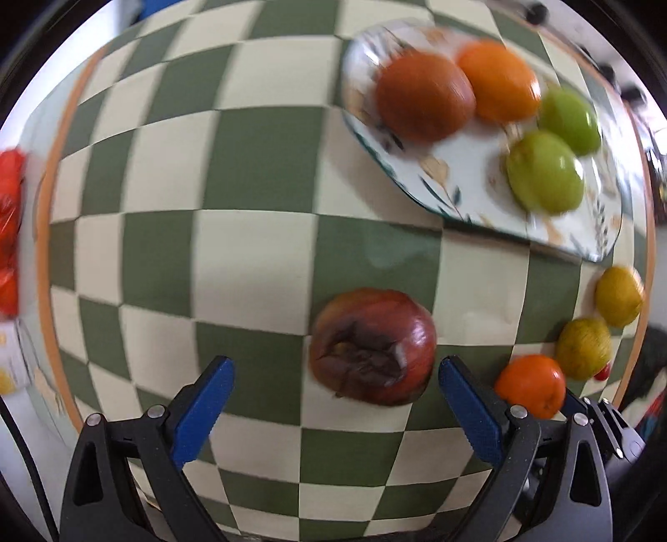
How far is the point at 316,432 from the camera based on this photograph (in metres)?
0.170

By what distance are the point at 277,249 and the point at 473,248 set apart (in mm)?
126

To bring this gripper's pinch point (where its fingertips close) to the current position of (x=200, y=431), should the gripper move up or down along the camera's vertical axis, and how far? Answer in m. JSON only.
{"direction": "down", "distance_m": 0.018}

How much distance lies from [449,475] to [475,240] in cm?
22.2

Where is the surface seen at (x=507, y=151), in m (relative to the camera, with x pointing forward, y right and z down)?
(0.134, 0.122, -0.093)

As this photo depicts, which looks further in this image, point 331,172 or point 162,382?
point 162,382

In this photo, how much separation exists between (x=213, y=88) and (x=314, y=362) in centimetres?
20.0

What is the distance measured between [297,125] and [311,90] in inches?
1.19

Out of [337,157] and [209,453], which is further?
[209,453]

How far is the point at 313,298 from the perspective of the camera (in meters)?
0.156

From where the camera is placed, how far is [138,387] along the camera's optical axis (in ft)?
0.548

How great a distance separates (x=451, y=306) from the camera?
0.156 meters

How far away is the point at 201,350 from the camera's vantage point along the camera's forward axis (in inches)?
6.33

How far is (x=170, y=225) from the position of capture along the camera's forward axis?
0.487 feet

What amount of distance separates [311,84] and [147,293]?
19.1 centimetres

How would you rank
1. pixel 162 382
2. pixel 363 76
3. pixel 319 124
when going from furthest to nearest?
pixel 162 382, pixel 319 124, pixel 363 76

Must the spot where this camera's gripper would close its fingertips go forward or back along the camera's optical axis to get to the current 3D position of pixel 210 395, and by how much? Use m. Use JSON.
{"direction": "back", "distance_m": 0.045}

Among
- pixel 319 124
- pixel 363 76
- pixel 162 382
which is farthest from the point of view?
pixel 162 382

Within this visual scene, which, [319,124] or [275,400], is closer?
[319,124]

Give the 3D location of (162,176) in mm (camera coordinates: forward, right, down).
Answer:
(143, -126, -78)

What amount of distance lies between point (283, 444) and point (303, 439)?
0.018m

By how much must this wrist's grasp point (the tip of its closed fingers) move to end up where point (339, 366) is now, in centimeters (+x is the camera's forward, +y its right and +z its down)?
(-2.7, 0.2, 0.0)

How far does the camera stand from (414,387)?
0.099m

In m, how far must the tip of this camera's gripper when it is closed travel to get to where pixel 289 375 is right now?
0.053

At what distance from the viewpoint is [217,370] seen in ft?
0.318

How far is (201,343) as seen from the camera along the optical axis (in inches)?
6.30

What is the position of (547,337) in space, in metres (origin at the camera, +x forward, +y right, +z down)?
(0.161, 0.183, 0.046)
